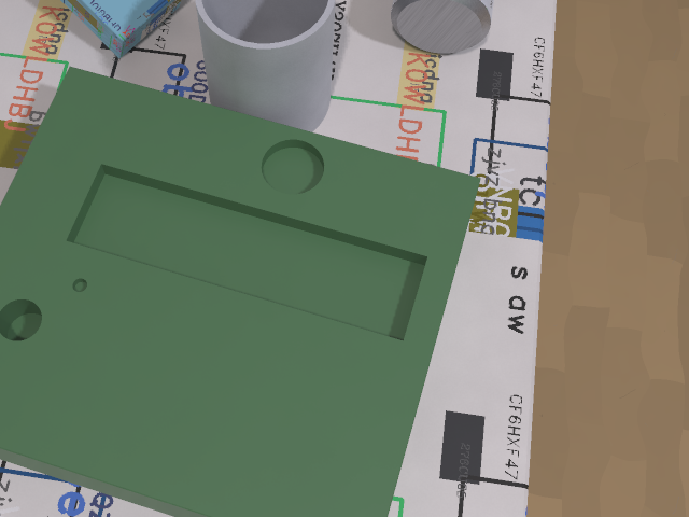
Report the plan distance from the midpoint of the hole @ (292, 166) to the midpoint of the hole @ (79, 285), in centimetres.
11.6
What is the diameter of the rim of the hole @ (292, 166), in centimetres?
3.1
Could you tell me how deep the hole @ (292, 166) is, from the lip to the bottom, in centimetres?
0.8
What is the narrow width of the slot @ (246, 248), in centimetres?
4.3
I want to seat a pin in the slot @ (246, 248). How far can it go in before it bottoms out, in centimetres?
1.0
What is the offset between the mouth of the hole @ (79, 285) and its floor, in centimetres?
0.4
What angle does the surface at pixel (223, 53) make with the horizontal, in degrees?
90
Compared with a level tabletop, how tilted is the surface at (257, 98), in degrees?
90
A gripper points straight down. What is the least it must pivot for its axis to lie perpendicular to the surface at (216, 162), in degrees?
0
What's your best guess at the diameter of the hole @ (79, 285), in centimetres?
0.7
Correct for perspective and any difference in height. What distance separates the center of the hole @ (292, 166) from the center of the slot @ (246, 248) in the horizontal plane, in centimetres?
4.9
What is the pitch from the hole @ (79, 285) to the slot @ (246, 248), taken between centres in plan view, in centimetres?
7.8
